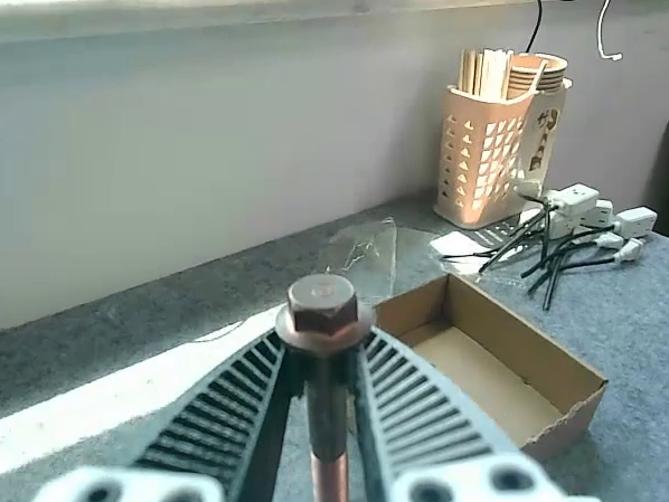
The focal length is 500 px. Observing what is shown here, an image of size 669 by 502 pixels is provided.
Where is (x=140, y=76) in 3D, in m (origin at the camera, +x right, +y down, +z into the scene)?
(-0.166, -0.150, 0.433)

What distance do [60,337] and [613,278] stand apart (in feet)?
1.800

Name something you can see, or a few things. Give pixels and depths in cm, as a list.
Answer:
- bolt [323, 306]: 10.5 cm
- power strip [589, 205]: 59.3 cm
- perforated basket [493, 143]: 56.3 cm

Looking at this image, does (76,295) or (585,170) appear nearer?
(76,295)

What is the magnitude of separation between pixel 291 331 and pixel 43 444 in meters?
0.339

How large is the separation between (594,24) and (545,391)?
0.594 m

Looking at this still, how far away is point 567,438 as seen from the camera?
35.5 cm

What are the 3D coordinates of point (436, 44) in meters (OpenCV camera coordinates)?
(0.124, -0.250, 0.610)

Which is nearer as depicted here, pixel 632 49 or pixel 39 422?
pixel 39 422

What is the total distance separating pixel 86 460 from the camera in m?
0.350

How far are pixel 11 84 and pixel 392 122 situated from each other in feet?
1.309

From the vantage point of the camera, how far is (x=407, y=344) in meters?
0.446

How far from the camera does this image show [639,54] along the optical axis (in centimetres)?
83.9

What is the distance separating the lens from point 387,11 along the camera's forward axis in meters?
0.510

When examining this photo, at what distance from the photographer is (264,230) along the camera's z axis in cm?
58.3

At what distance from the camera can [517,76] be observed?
571 millimetres

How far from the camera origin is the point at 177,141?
47.7 cm

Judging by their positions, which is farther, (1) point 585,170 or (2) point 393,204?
(1) point 585,170
